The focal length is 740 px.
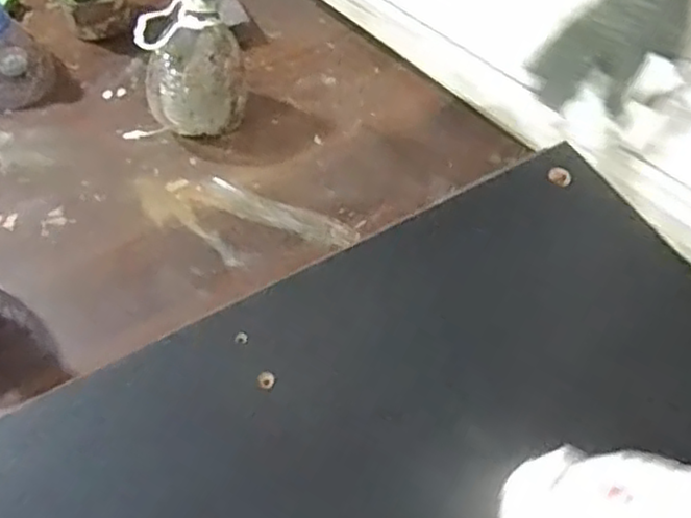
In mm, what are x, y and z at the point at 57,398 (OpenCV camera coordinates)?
(-165, 80, 413)

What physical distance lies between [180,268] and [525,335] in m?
0.293

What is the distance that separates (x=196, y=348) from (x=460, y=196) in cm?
21.4

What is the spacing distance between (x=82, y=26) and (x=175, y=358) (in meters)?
0.462

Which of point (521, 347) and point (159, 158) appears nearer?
point (521, 347)

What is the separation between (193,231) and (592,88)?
365mm

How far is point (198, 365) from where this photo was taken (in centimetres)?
43.6

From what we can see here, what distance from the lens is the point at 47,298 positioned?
0.605m

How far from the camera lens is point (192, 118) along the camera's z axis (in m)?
0.650

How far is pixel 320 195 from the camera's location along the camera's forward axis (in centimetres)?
67.8

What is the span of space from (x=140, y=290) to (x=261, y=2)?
37.5 cm

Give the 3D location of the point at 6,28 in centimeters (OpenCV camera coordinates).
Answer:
(-31.8, -21.5, 67.7)

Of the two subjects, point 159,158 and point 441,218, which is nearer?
point 441,218

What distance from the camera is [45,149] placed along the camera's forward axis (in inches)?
26.84

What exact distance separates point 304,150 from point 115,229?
19.1cm

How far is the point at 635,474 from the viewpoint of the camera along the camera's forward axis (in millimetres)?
391

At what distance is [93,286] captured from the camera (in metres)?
0.612

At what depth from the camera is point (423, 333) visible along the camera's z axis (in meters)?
0.496

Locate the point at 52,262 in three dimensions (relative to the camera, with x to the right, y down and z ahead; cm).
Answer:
(-25.3, 0.3, 62.3)

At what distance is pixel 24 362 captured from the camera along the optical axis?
56.8cm

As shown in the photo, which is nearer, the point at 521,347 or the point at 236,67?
the point at 521,347
